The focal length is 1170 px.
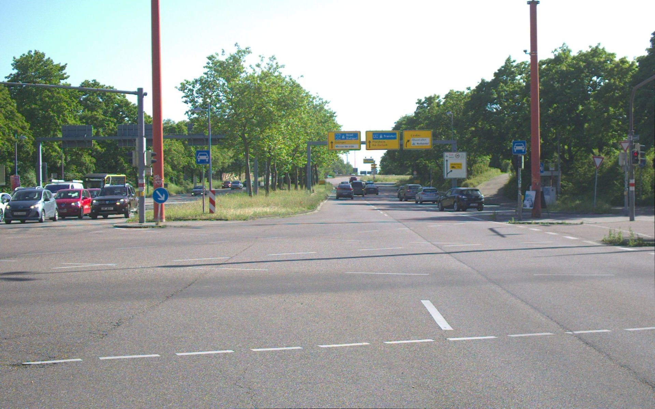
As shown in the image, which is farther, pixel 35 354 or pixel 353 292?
pixel 353 292

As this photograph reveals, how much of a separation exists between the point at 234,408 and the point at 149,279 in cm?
1091

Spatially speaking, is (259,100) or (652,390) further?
(259,100)

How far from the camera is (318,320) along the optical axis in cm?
1343

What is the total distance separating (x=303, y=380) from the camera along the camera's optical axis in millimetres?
9544

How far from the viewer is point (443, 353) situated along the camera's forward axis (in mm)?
10978

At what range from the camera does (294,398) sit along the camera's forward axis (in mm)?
8719

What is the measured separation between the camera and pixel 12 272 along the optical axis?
2050 centimetres

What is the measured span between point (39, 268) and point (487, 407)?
14.5 meters

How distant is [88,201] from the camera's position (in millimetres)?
57298

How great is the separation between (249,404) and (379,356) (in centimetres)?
268

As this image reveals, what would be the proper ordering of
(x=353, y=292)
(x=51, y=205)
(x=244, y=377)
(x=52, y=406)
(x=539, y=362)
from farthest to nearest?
1. (x=51, y=205)
2. (x=353, y=292)
3. (x=539, y=362)
4. (x=244, y=377)
5. (x=52, y=406)

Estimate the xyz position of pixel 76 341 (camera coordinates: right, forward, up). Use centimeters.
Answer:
(-248, 1166, -140)

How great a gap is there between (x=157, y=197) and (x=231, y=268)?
1025 inches

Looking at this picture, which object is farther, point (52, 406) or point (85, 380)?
point (85, 380)

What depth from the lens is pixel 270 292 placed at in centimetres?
1665

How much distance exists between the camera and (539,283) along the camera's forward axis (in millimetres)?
18327

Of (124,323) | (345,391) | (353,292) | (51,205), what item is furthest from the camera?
(51,205)

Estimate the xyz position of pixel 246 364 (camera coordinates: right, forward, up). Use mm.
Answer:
(-691, 10221, -1432)

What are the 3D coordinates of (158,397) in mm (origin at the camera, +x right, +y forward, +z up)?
(-1257, 8803, -1477)

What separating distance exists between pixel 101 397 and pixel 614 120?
221ft

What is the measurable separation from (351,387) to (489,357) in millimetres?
2094

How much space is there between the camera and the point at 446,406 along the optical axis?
27.4 ft
